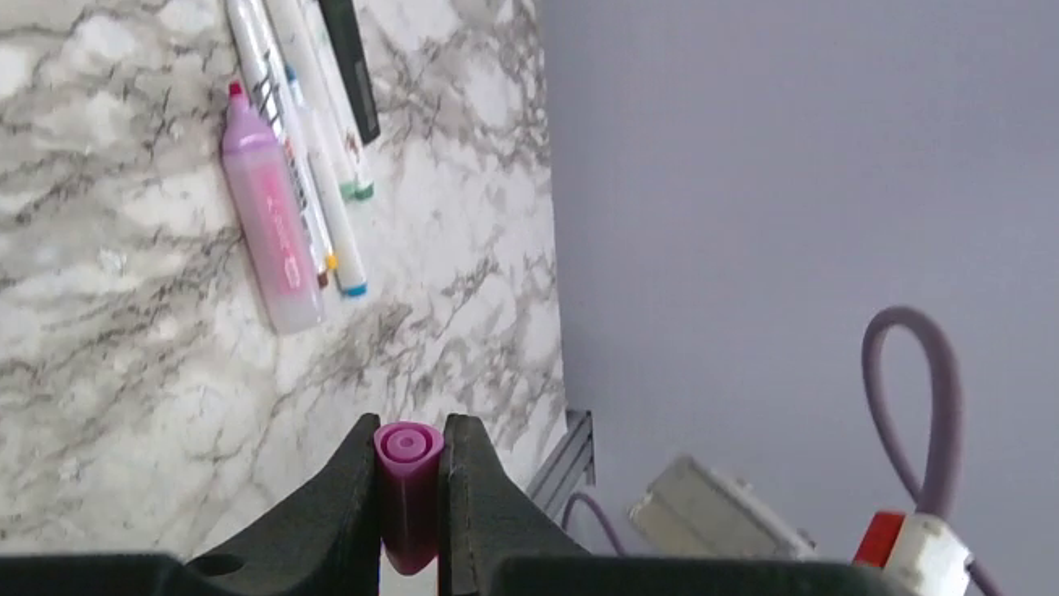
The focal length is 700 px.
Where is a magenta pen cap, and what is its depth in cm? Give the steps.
Location: (408, 442)
Opposite edges: (409, 421), (409, 574)
Span in the image = 574 − 421 = 153 px
Physical span ≈ 2.9 cm
Depth = focal length × physical span / span in the image = 700 × 2.9 / 153 = 13.3 cm
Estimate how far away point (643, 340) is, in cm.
70.6
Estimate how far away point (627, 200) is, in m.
0.668
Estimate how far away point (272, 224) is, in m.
0.281
